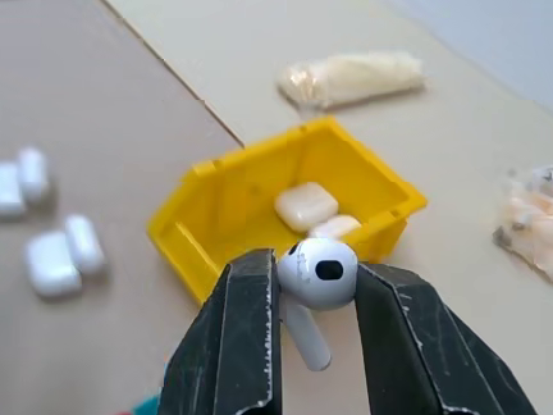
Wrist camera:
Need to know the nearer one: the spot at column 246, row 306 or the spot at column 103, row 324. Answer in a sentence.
Checking the spot at column 246, row 306 against the spot at column 103, row 324, the one with less depth is the spot at column 246, row 306.

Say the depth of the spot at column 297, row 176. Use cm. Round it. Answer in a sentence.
The depth of the spot at column 297, row 176 is 43 centimeters.

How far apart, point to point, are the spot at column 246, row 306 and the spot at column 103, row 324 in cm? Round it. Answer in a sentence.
Between the spot at column 246, row 306 and the spot at column 103, row 324, the distance is 30 centimeters.

